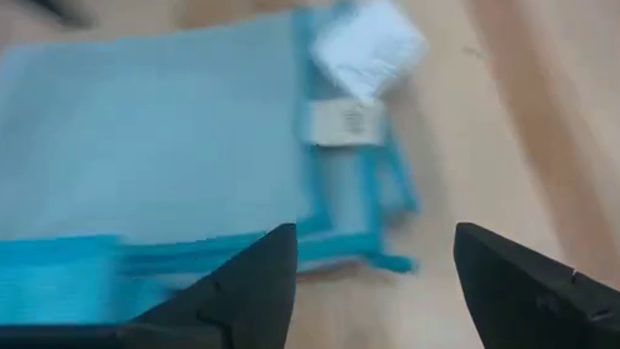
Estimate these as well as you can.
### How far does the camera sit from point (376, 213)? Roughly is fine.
18 centimetres

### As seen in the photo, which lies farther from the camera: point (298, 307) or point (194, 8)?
point (194, 8)

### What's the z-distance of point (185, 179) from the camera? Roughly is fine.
20 centimetres

